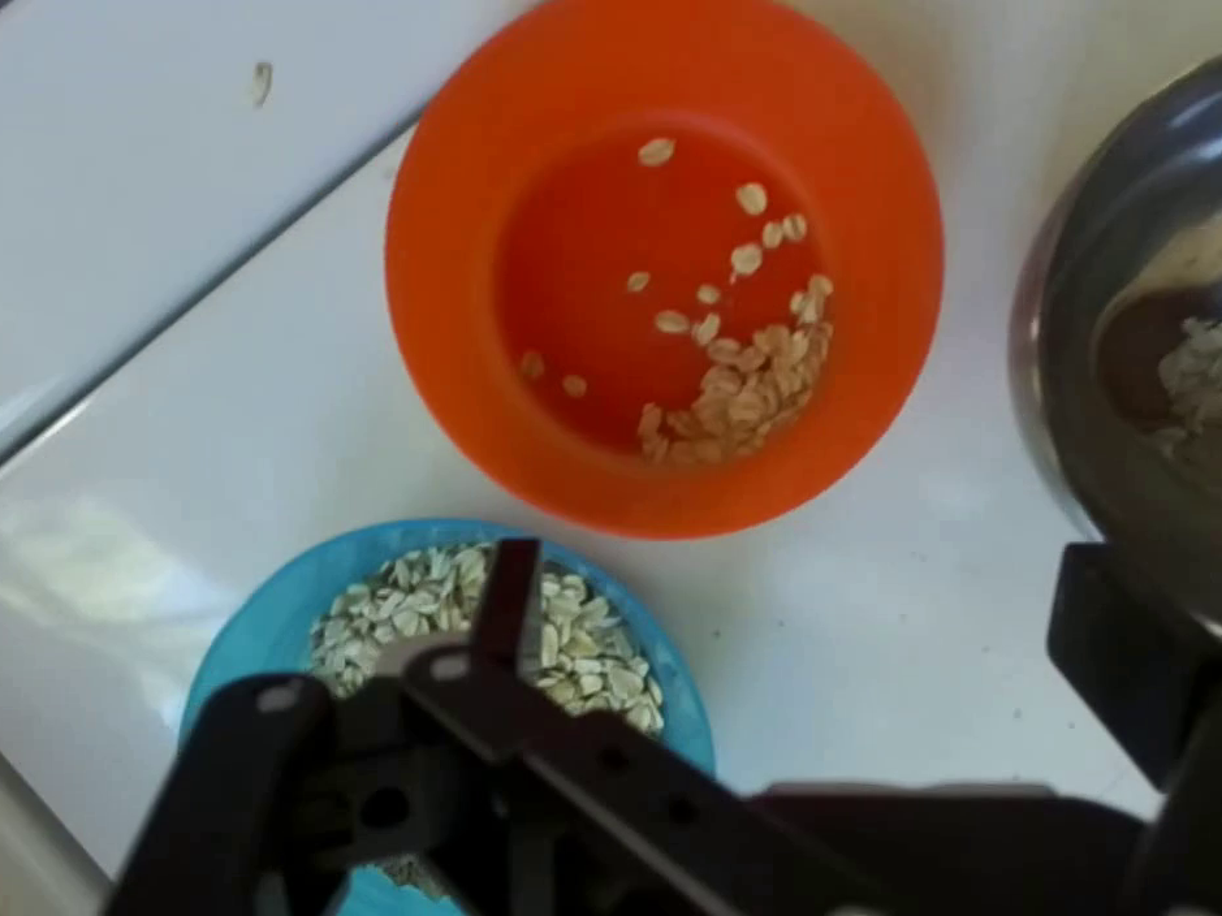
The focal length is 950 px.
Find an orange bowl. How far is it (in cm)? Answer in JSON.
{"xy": [534, 216], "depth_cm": 24.4}
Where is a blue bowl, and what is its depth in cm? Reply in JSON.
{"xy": [262, 639], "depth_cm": 22.1}
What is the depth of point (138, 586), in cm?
25.7
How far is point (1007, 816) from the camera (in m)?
0.092
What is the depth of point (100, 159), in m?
0.247
